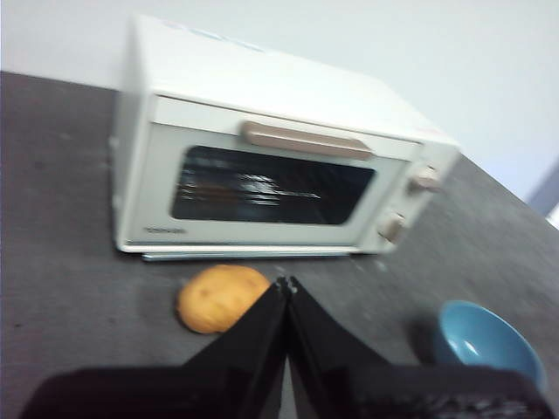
The blue bowl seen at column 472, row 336 — how much sideways and how much up or down to line up, in mm? Format: JSON Use signs: + is right and down.

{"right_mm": 227, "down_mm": 245}

Quick one: depth of the blue bowl, in mm? Format: JSON

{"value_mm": 487}

